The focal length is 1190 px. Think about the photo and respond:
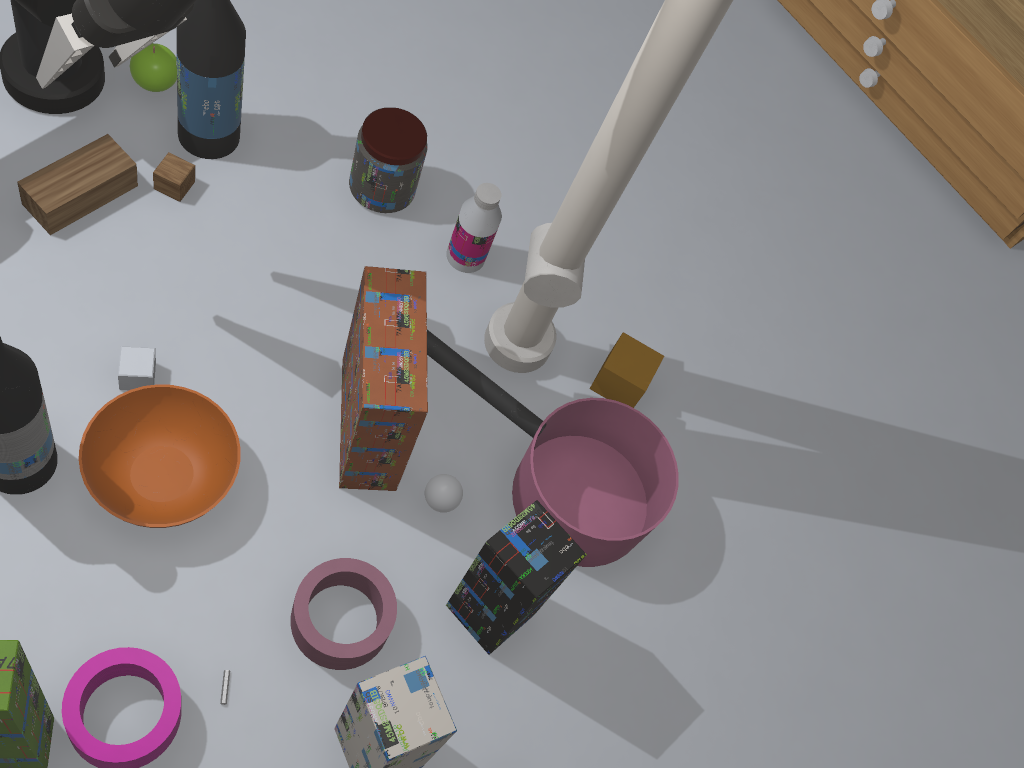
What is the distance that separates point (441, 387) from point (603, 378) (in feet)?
0.637

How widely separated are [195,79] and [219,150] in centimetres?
12.8

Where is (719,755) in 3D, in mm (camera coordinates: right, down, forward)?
(224, 401, 1286)

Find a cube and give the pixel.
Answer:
[136,367]

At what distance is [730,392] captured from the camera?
4.939 feet

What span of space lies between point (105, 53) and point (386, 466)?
682 millimetres

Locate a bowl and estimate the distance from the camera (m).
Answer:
(159, 456), 1.287 m

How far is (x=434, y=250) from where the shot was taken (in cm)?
149.8

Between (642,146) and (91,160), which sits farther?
(91,160)

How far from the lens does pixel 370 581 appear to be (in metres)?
1.235

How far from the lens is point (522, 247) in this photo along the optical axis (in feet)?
5.027

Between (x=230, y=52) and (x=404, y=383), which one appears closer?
(x=404, y=383)

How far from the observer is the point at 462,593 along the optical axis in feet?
4.045

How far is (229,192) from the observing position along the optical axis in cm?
146.6

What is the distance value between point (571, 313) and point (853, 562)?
45.8cm

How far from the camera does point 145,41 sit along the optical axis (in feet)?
3.595

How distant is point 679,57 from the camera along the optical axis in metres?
0.987

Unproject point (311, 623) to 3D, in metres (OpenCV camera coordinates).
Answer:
(-0.202, 0.241, 1.199)

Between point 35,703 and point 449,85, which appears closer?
point 35,703
